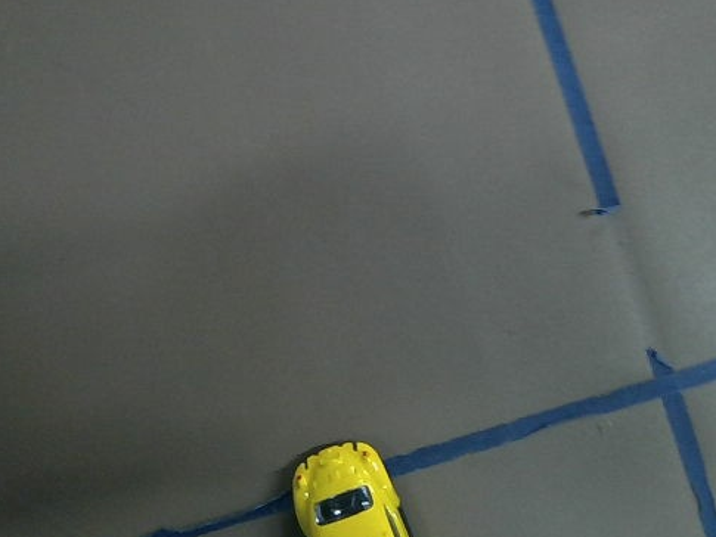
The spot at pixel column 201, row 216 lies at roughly 33 cm from the camera.
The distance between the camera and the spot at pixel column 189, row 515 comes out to 33 cm.
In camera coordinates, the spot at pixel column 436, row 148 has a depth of 33 cm.
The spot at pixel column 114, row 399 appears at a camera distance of 33 cm.
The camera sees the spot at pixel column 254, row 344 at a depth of 33 cm.
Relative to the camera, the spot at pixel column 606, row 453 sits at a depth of 33 cm.
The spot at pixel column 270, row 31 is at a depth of 34 cm.
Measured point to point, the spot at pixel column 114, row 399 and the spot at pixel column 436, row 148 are 20 cm apart.
